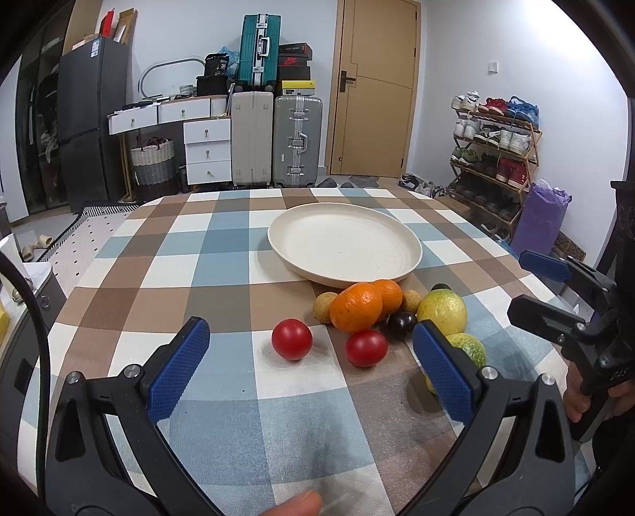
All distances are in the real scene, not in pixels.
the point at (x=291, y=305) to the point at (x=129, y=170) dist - 2.283 m
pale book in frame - Nope
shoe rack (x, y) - (x=491, y=158)
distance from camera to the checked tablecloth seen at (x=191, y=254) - 0.339 m
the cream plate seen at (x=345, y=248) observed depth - 0.371 m
